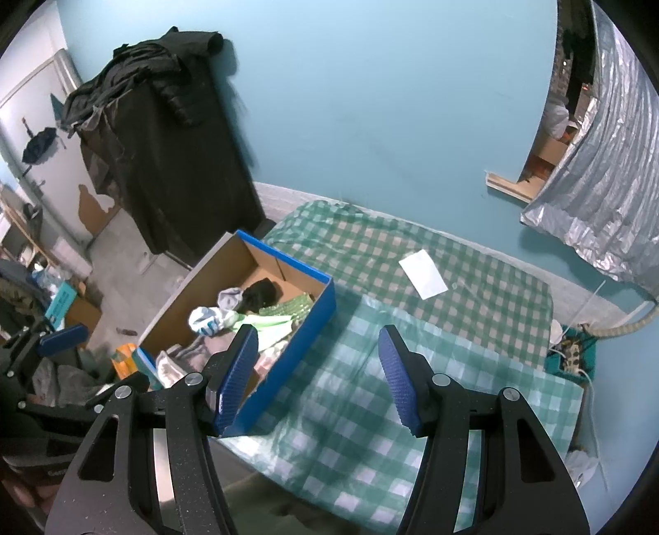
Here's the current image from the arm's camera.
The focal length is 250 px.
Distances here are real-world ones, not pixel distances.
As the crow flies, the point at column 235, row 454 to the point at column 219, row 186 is 99.9 cm.
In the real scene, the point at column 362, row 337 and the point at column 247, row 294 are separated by 23.0 cm, point to point.
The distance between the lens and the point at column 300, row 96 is 70.4 cm.
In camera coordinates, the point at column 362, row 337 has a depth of 44.1 cm.
